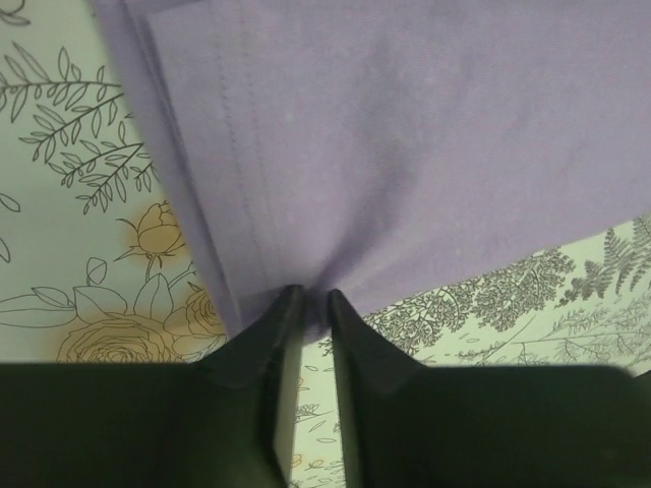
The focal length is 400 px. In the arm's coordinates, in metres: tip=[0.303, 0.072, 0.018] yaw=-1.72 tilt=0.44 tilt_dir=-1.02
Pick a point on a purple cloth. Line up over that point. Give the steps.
Purple cloth: at (385, 149)
Where the gripper would land: (312, 292)
Gap right in the picture ~ 0.025 m
Gap up in the picture ~ 0.052 m
Picture right, in the arm's axes = (cos(yaw), sin(yaw)) = (cos(-1.72), sin(-1.72)) = (-0.149, -0.989)
Picture up, in the arm's axes = (-sin(yaw), cos(yaw)) = (0.989, -0.149)
Move = gap right * picture right + gap up * picture up = 0.025 * (-0.149, -0.989) + 0.052 * (0.989, -0.149) = (0.048, -0.032) m
Goal = tip + move = (0.303, 0.072) + (0.048, -0.032) = (0.351, 0.040) m
Distance to move = sqrt(0.048**2 + (-0.032)**2) = 0.058 m
Lined up before moving (within 0.02 m)? 0.058 >= 0.02, so no
